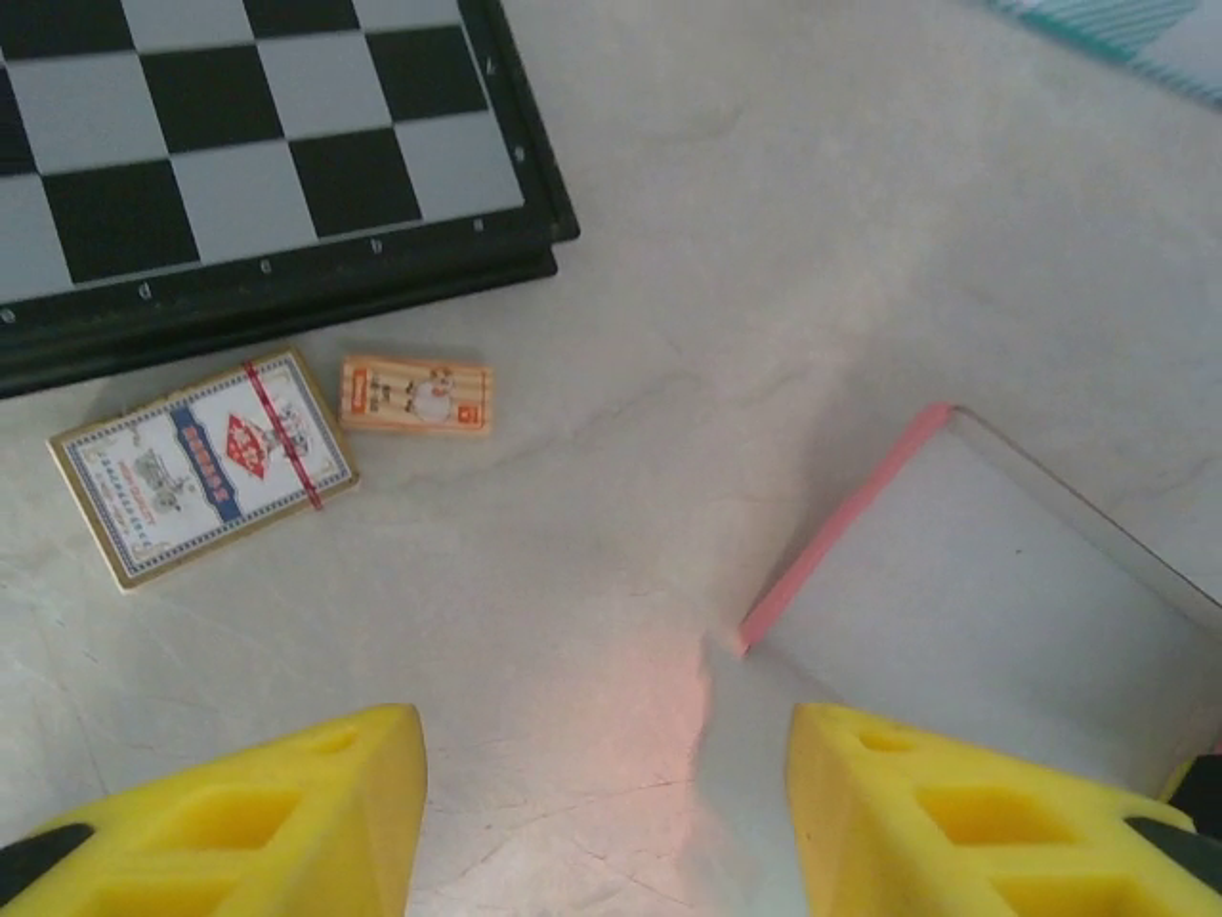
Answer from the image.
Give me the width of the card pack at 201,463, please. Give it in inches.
approximately 2.3 in

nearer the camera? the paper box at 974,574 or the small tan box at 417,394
the small tan box

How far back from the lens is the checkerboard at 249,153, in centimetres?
approximately 26.8 cm

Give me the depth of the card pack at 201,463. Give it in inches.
approximately 10.5 in

